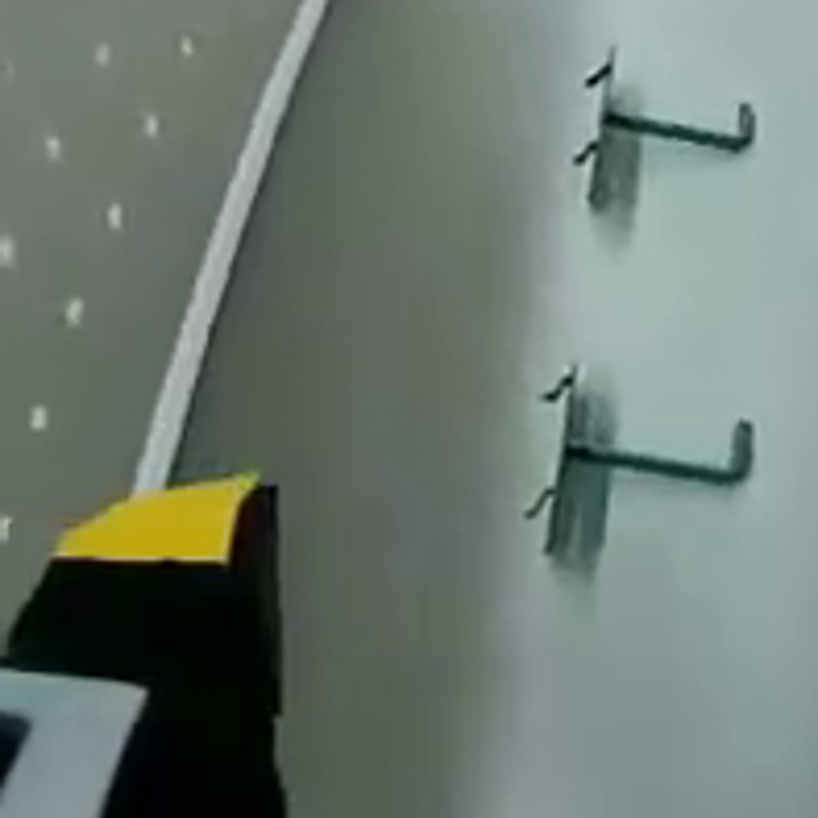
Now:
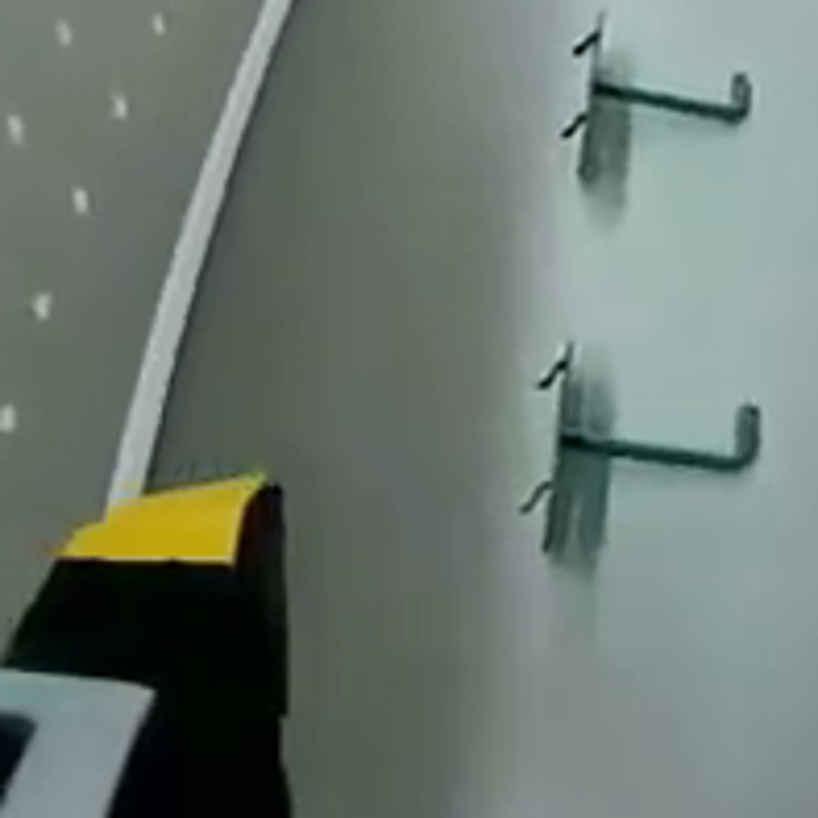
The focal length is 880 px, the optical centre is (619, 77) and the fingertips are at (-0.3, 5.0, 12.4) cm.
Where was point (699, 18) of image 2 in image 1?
[711, 46]
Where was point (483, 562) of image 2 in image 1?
[486, 566]
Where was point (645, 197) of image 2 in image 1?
[652, 222]
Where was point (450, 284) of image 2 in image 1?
[463, 302]
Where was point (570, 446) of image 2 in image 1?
[574, 456]
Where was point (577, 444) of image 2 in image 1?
[581, 455]
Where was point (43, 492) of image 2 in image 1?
[69, 489]
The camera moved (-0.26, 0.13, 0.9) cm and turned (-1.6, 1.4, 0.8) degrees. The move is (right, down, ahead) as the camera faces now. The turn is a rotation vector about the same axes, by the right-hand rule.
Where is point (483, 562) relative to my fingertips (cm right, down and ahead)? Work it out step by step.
Match in image 1: (486, 566)
Lens distortion: too large to triangulate
Estimated depth ≈ 15.8 cm
Right of the camera ≈ -2.8 cm
Down from the camera ≈ 9.9 cm
Offset = (right, down, depth) - fingertips = (-2.8, 9.9, 15.8) - (-0.3, 5.0, 12.4) = (-2.5, 4.9, 3.4) cm
If I closed now, would that point be between the fingertips? no
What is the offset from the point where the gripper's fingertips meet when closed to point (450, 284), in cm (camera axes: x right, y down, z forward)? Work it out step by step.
Match in image 1: (463, 302)
Lens distortion: small
Corrected for the turn = (463, 302) rotated by (1.6, -1.4, -0.8) degrees = (445, 279)
Disparity in x = 445 - 450 = -5 px, too small to triangulate
Estimated depth ≈ 20.1 cm
Right of the camera ≈ -4.0 cm
Down from the camera ≈ 4.9 cm
Offset = (right, down, depth) - fingertips = (-4.0, 4.9, 20.1) - (-0.3, 5.0, 12.4) = (-3.7, -0.1, 7.7) cm
If I closed now, would that point be between the fingertips? no
